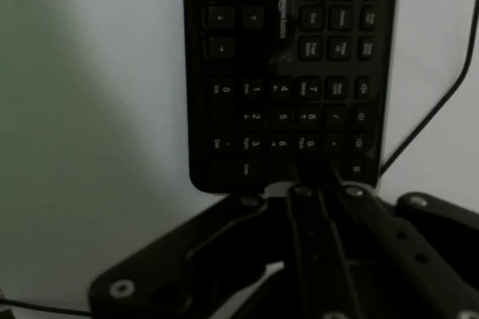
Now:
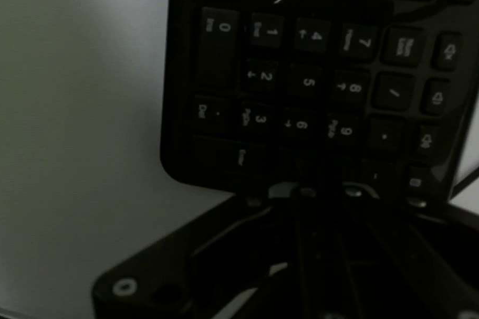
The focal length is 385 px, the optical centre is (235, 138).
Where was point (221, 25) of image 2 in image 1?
[224, 89]
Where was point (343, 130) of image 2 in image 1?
[308, 143]
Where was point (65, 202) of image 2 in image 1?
[123, 220]
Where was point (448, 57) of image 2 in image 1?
[363, 92]
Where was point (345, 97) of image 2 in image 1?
[307, 123]
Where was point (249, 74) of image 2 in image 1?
[245, 116]
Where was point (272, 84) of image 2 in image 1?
[260, 121]
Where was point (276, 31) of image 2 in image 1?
[258, 88]
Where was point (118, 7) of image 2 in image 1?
[151, 82]
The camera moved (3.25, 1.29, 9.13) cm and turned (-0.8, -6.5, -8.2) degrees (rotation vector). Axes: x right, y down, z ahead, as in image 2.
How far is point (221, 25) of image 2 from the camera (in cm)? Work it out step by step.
Match in image 1: (224, 89)
Lens distortion: small
Without the rotation = (224, 89) rotated by (0.8, 6.5, 8.2) degrees = (275, 85)
Disparity in y = 85 − 25 = 60 px
Pixels from centre = 85 − 138 = -53 px
Depth = (focal length × move down − pixels from centre × move ahead) / disparity = (385 × 1.29 − (-53) × 9.13) / 60 = (496.65 − (-483.89)) / 60 = 980.54 / 60 = 16.3 cm
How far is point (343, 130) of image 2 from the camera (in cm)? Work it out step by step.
Match in image 1: (308, 143)
Lens distortion: small
Without the rotation = (308, 143) rotated by (0.8, 6.5, 8.2) degrees = (353, 152)
Disparity in y = 152 − 130 = 22 px
Pixels from centre = 152 − 138 = 14 px
Depth = (focal length × move down − pixels from centre × move ahead) / disparity = (385 × 1.29 − 14 × 9.13) / 22 = (496.65 − 127.82) / 22 = 368.83 / 22 = 16.8 cm
